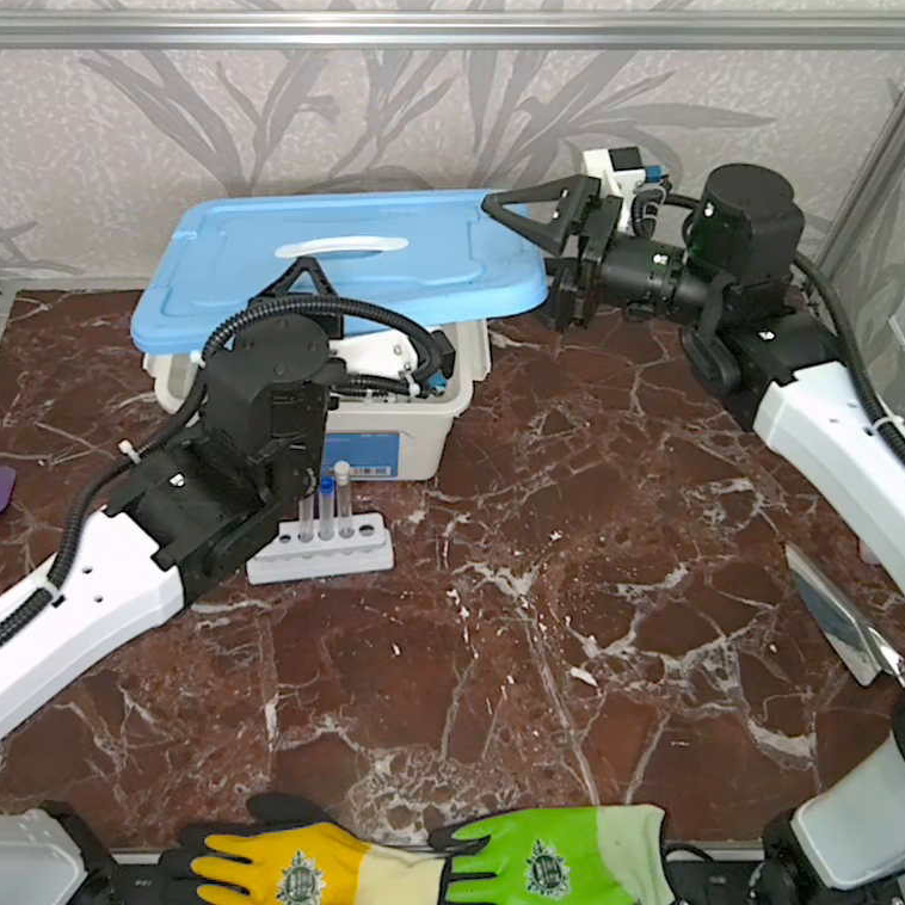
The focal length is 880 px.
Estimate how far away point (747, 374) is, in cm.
59.4
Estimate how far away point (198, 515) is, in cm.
51.5
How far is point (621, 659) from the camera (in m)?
0.908
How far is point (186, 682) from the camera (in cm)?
89.4
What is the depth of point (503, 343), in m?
1.184
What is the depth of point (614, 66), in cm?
104.5
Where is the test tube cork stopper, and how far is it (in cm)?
(342, 467), 86.2 cm
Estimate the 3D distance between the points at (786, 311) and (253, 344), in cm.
39.6
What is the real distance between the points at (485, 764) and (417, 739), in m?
0.068
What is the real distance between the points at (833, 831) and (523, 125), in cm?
80.0
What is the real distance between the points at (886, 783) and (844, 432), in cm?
22.9
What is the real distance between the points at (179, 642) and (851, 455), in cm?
66.7
